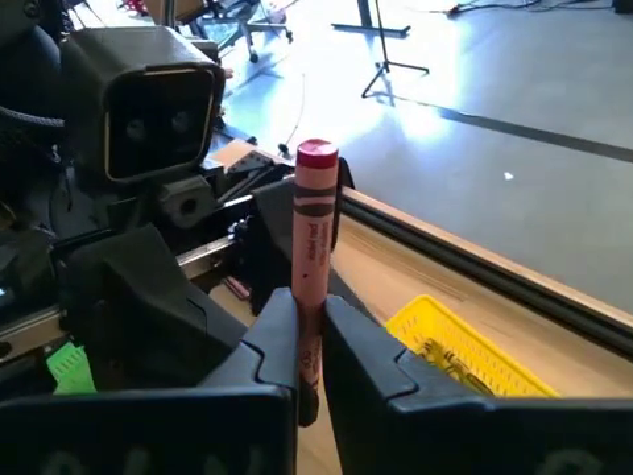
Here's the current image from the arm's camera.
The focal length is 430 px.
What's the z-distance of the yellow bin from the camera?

approx. 41.3 centimeters

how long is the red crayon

approx. 5.5 centimeters

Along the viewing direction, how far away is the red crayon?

approx. 8.6 centimeters

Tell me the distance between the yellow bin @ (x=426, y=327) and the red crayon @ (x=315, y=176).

approx. 36.8 centimeters

